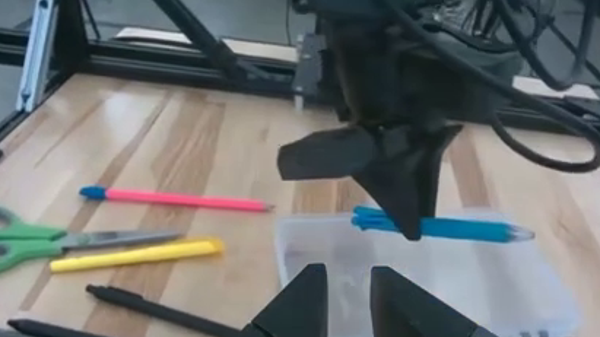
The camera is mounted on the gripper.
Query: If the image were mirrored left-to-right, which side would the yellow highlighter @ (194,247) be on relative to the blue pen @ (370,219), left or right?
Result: right
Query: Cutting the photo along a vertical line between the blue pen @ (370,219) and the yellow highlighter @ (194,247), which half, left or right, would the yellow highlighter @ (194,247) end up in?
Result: left
